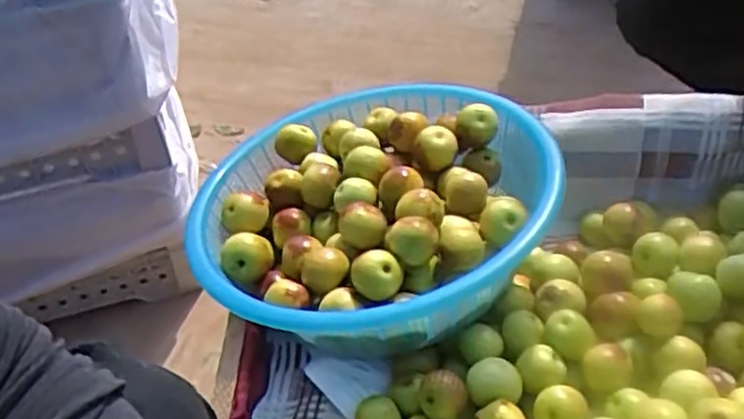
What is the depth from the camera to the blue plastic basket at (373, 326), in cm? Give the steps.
Edge pixels: (187, 215), (557, 215)
Real size across the view ≈ 28.5 cm
Size in pixels = 557 - 187 = 370 px
Focal length ≈ 710 px
Distance from the camera = focal length · real size / size in pixels = 710 · 28.5 / 370 = 54.7 cm
